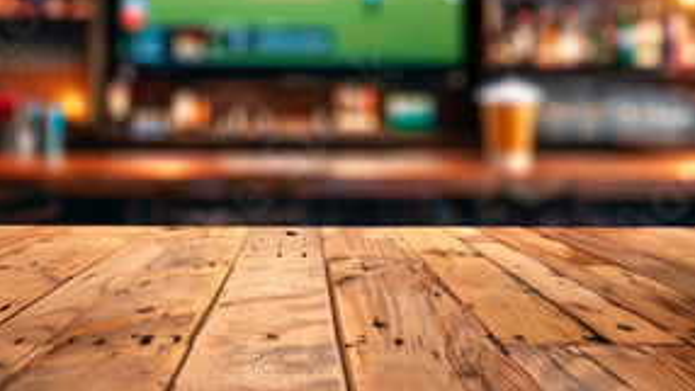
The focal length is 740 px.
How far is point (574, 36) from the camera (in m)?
4.367
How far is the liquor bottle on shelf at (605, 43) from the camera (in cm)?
442.2
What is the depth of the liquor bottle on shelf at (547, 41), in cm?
438.7
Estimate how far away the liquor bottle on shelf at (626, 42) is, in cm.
437.5
